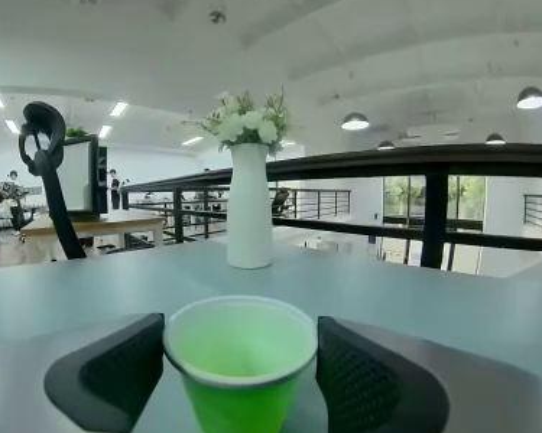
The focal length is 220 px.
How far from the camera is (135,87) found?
2.312 meters

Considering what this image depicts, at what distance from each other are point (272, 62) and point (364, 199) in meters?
4.713

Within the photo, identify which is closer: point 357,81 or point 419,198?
point 357,81

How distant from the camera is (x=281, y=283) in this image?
0.351 m

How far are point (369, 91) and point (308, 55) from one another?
163.9cm

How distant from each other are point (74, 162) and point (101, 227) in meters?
0.416

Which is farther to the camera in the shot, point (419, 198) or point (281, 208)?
point (419, 198)

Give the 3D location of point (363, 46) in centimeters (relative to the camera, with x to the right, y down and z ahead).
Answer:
(175.2, -303.3, 328.5)

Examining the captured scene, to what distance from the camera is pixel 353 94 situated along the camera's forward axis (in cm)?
461.8

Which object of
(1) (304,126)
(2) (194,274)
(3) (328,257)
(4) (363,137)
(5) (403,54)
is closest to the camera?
(2) (194,274)

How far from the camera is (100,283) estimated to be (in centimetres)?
29.6

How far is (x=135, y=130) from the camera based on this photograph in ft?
16.177

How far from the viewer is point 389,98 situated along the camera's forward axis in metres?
4.478

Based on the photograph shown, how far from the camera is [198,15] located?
239.4cm

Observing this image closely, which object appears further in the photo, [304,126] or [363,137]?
[363,137]

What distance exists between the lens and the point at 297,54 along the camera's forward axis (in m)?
3.701

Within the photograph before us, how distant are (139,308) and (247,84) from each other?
430.0cm

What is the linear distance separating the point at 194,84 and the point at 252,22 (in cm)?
141.2

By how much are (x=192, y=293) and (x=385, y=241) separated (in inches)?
282.43

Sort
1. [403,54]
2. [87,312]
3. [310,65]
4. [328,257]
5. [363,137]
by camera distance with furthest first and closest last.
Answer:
1. [363,137]
2. [310,65]
3. [403,54]
4. [328,257]
5. [87,312]

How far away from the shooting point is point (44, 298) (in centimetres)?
21.3

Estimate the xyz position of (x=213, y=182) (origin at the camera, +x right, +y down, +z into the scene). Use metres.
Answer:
(-0.306, -0.183, 1.132)

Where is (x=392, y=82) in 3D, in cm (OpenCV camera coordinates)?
(263.9, -279.3, 400.5)
